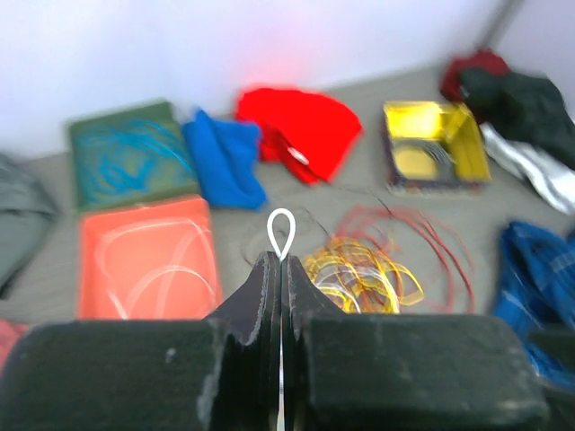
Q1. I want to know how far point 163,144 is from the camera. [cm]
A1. Point 163,144 sits about 63.1cm away.

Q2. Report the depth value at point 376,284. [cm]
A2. Estimated at 54.4cm.

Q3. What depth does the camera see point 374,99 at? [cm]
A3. 73.8cm or so.

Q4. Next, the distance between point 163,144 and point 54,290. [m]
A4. 0.292m

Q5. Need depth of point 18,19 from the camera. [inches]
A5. Around 17.6in.

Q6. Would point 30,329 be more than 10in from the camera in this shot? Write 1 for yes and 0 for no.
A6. 1

